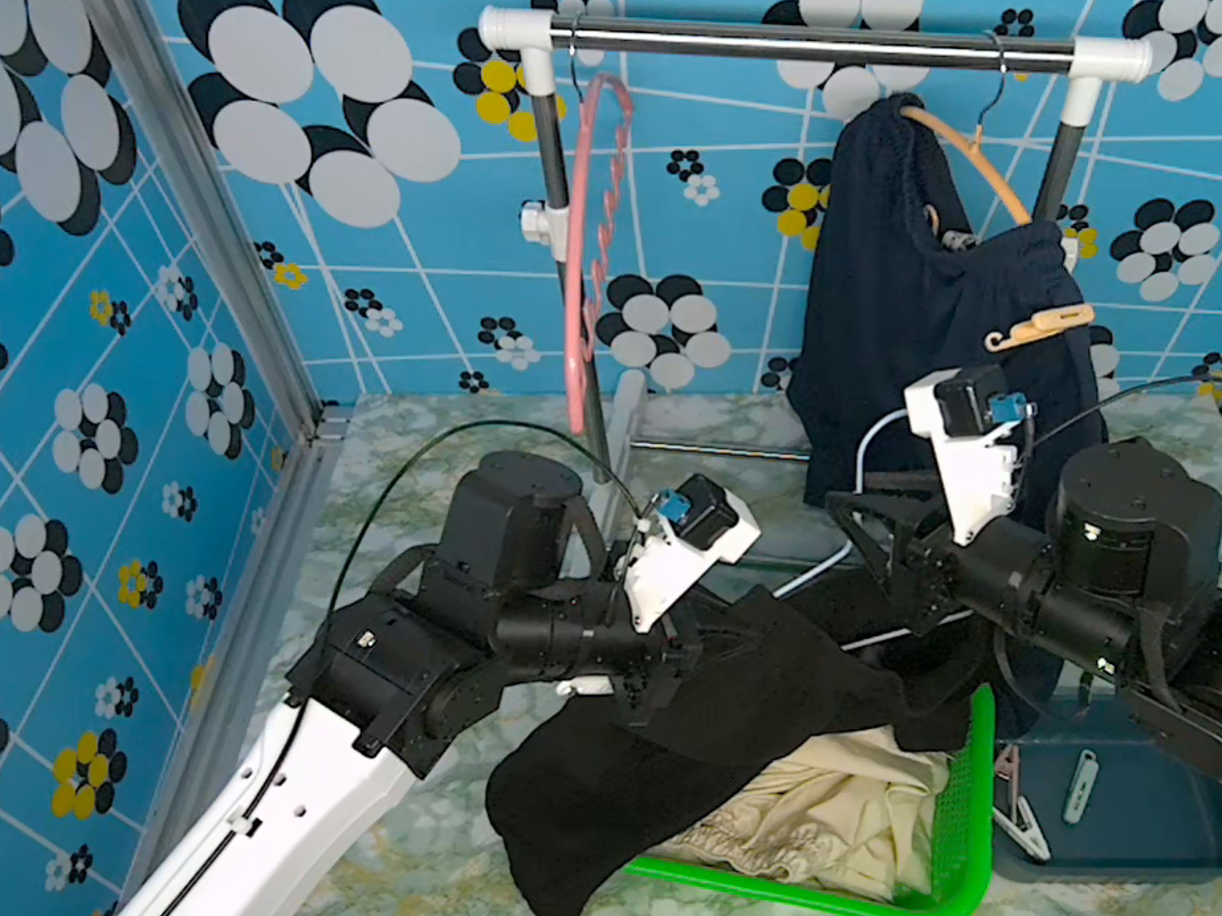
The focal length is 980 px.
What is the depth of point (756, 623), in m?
0.634
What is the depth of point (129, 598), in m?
0.917
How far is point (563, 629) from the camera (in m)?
0.551
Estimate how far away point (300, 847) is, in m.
0.429
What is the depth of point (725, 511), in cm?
54.8
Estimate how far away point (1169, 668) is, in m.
0.477
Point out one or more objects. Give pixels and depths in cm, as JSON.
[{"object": "pink plastic hanger", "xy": [575, 362], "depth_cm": 70.9}, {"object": "mint green clothespin", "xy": [1083, 788], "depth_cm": 89.0}, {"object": "white metal clothes rack", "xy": [611, 397], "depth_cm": 119.1}]
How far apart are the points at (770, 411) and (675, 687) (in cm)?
69.8
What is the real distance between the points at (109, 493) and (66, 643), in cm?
14.0
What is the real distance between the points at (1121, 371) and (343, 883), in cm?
103.7
